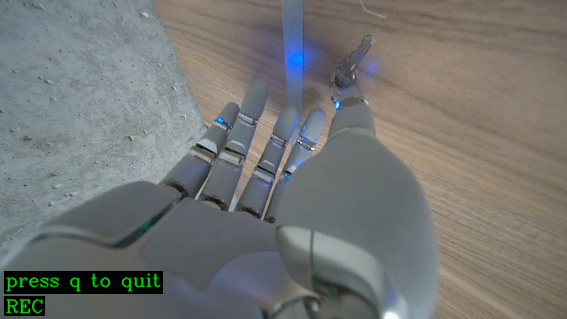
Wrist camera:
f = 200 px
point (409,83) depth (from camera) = 0.121 metres
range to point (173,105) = 0.325 metres
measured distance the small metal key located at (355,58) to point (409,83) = 0.037 metres
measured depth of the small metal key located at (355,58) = 0.132 metres
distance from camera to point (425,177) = 0.152 metres
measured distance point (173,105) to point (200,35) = 0.139 metres
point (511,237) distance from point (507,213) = 0.023 metres
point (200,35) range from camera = 0.226 metres
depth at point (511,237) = 0.137 metres
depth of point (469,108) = 0.110 metres
